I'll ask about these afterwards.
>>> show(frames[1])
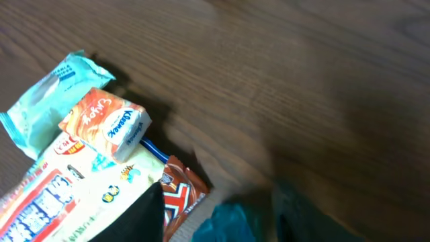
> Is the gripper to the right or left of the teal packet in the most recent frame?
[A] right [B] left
A
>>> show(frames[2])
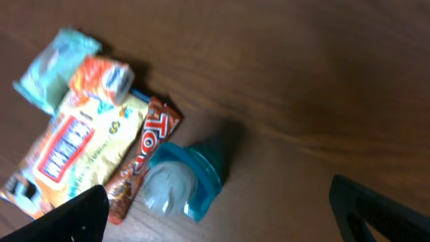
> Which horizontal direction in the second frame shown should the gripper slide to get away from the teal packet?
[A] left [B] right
B
